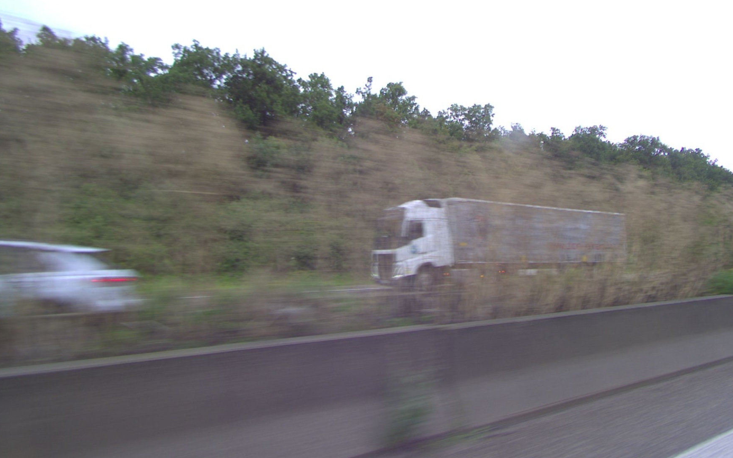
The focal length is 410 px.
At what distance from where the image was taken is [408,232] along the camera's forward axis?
175 inches

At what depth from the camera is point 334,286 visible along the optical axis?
3.77 meters

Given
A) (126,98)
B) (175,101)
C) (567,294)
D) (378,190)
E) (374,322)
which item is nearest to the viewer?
(126,98)

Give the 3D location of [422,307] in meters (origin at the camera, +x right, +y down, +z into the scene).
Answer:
(0.55, 0.74, 4.04)

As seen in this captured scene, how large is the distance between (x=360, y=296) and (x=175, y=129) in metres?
2.12

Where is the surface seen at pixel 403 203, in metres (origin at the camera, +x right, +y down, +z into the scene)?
(0.37, -0.24, 4.08)

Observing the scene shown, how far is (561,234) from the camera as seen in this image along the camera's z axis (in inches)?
193

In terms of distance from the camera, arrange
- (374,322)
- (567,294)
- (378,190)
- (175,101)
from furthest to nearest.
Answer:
(567,294) > (378,190) > (374,322) > (175,101)

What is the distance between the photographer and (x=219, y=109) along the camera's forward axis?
2.97 meters

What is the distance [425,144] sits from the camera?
4098 mm

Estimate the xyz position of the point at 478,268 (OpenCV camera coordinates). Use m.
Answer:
(1.15, 0.39, 4.21)

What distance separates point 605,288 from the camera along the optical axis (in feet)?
16.5

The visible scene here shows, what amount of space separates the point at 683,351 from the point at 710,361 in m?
0.43

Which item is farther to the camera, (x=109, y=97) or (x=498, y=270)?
(x=498, y=270)

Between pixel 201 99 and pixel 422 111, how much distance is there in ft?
7.04

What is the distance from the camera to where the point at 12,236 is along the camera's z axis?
285 cm

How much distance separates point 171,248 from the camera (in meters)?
3.34

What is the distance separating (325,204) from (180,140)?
4.65 feet

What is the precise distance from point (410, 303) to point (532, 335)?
1.27 metres

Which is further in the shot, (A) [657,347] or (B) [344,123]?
(A) [657,347]

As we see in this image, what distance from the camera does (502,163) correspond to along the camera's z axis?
452 cm

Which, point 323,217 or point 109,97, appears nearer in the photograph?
point 109,97

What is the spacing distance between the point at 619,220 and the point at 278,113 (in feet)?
15.4
